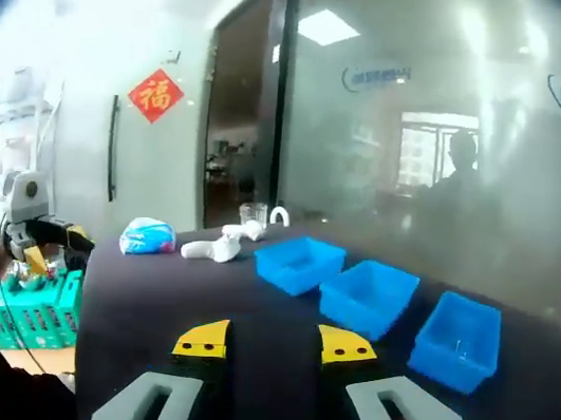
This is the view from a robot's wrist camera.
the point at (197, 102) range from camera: 1.49 m.
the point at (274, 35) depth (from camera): 0.79 m.
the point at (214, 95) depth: 1.51 m.
